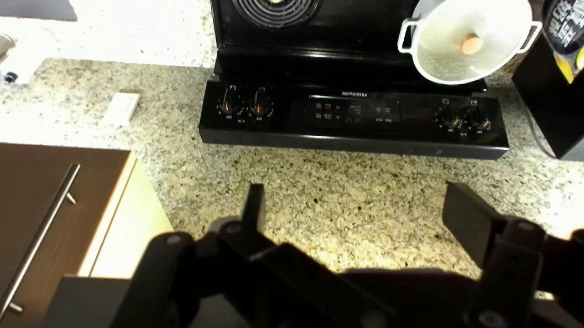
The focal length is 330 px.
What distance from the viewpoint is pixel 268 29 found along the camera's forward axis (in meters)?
0.884

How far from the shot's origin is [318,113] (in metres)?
0.863

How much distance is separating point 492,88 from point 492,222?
1.112 meters

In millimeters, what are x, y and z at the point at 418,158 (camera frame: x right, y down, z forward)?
(327, -16, 878)

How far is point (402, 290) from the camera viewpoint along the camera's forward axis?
3.52 inches

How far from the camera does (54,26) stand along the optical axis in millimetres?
939

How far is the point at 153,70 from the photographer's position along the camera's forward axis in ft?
3.303

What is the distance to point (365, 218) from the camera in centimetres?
76.5

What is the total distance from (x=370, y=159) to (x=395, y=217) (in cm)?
16.6

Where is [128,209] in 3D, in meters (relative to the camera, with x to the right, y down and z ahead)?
(-0.233, 0.064, 0.471)

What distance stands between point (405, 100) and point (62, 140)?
0.892 m

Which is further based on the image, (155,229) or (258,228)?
(155,229)

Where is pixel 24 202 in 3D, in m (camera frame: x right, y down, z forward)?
(-0.324, 0.046, 0.404)

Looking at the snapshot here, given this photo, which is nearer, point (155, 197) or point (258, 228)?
point (258, 228)

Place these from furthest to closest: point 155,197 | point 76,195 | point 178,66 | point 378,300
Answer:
point 178,66 → point 155,197 → point 76,195 → point 378,300

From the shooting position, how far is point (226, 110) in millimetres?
828

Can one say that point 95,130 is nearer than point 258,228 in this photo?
No

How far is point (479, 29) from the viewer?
803 mm

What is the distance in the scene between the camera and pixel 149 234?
1.835ft

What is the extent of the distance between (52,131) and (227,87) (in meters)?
0.458

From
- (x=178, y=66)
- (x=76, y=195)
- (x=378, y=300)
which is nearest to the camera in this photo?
(x=378, y=300)

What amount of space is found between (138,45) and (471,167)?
3.245ft
